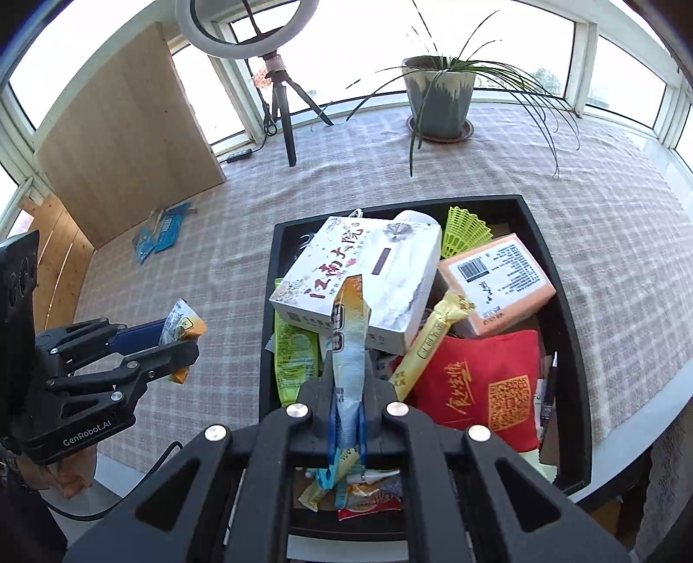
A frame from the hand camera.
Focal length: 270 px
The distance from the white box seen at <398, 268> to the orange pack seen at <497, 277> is 106 mm.
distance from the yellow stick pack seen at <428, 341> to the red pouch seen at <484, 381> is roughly 51 mm
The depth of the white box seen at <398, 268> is 206 mm.
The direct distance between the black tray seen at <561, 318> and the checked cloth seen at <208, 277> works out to 470 mm.
